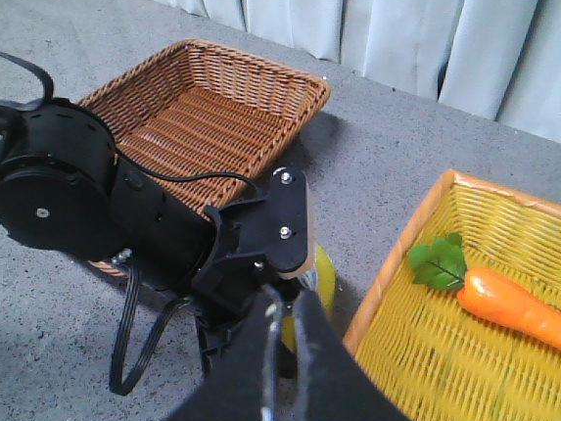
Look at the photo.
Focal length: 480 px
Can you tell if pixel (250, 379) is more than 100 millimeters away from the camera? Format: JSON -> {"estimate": false}
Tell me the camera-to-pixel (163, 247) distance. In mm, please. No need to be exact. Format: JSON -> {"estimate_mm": 270}
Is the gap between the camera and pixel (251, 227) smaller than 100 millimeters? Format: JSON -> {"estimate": false}
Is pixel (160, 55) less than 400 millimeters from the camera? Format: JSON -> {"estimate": false}
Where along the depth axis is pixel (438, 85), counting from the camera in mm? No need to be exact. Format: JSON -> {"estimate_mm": 631}
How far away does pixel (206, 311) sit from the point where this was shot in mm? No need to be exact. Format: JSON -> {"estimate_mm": 306}
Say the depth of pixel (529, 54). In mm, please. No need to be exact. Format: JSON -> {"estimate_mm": 561}
